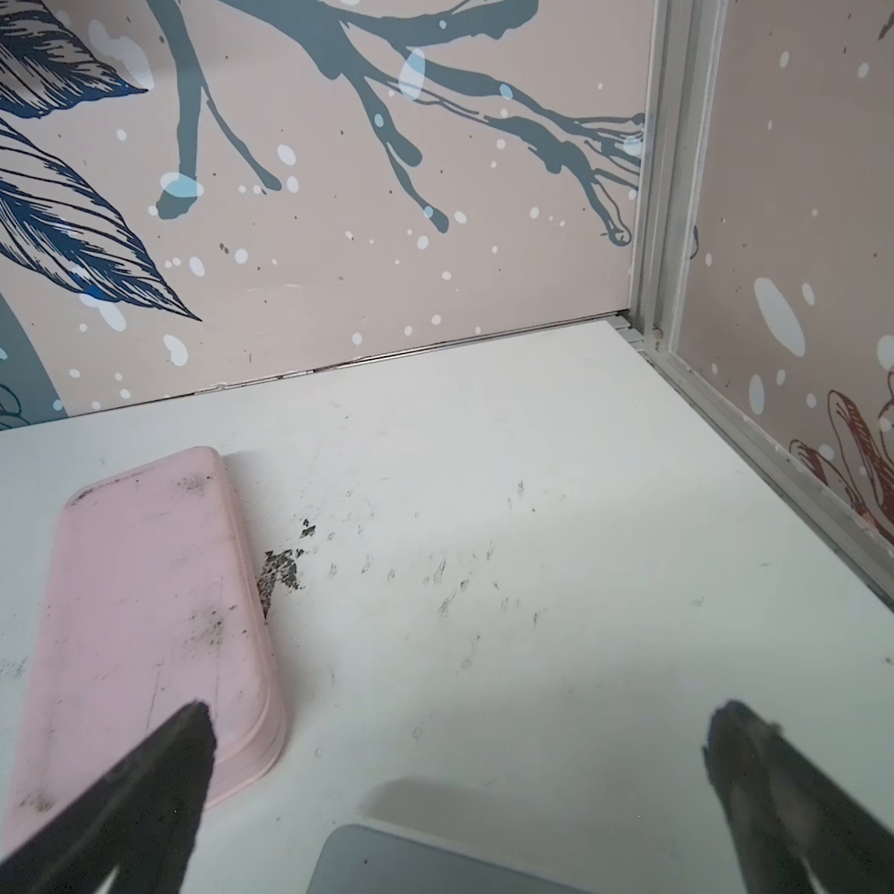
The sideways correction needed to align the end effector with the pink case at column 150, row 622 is fourteen centimetres left.
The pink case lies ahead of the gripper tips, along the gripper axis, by ten centimetres.
